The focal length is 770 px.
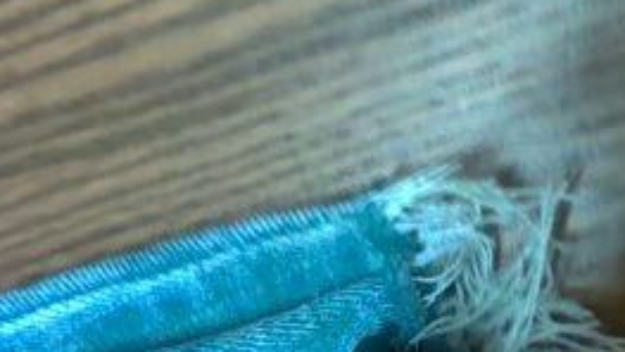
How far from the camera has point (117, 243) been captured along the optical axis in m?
0.13

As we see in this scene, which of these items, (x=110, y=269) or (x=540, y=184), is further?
(x=110, y=269)

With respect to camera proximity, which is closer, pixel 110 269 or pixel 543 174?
pixel 543 174

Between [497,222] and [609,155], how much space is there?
1.7cm

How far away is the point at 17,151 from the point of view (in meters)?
0.13

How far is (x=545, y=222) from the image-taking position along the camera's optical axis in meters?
0.10

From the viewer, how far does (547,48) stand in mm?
98

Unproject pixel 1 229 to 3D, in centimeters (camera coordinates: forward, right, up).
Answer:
(13.6, -5.1, -0.8)

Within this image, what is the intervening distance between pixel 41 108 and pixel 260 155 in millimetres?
40

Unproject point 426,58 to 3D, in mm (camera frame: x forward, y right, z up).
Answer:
(104, 16, 16)

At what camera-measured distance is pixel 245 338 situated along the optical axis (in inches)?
4.59

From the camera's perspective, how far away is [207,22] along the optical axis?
117mm

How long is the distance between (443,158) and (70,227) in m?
0.06

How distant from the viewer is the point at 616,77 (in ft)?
0.31

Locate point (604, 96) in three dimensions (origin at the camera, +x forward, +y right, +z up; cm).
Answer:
(9.5, 3.8, 1.0)

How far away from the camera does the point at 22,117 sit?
132 mm

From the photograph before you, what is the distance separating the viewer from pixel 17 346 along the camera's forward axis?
0.441 ft

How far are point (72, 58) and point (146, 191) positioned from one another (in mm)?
25
